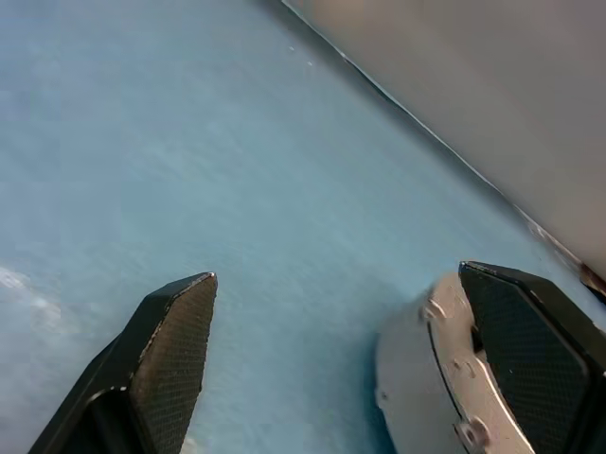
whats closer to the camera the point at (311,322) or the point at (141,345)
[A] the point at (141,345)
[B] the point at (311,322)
[A] the point at (141,345)
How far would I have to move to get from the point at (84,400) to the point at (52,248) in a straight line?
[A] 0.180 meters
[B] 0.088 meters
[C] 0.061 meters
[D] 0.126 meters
[B] 0.088 meters
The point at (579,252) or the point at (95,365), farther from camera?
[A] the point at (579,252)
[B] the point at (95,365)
[A] the point at (579,252)
